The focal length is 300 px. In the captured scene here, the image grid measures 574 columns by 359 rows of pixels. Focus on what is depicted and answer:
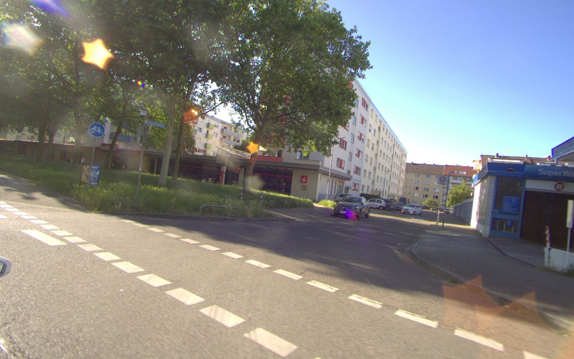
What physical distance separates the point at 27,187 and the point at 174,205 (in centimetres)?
660

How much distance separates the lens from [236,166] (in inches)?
1572

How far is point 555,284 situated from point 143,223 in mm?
10281

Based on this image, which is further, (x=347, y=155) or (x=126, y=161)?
(x=126, y=161)

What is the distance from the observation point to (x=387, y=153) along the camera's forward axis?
7286 centimetres

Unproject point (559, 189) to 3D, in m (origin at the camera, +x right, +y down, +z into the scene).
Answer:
(14.31, 0.11, 15.57)

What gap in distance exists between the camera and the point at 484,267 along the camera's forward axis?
7.79 m

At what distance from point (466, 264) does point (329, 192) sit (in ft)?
105

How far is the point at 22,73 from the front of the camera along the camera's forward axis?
2367cm

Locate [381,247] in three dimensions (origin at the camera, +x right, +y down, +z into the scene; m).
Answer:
(3.12, 1.94, 9.93)

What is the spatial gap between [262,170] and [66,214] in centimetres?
3076

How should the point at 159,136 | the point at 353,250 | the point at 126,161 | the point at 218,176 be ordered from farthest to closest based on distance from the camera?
the point at 126,161
the point at 218,176
the point at 159,136
the point at 353,250

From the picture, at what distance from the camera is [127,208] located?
997cm

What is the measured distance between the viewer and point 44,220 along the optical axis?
7.08 metres

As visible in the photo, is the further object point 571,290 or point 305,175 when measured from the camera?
point 305,175

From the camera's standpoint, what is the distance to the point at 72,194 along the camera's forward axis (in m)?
11.2

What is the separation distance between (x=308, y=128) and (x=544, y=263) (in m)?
15.7

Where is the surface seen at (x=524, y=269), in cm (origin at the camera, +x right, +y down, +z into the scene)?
(652, 218, 814)

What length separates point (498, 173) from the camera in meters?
16.7

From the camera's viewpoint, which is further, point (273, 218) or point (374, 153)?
point (374, 153)

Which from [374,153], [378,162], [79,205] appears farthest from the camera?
[378,162]

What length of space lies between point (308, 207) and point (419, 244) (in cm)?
1247

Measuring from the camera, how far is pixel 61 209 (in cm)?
914
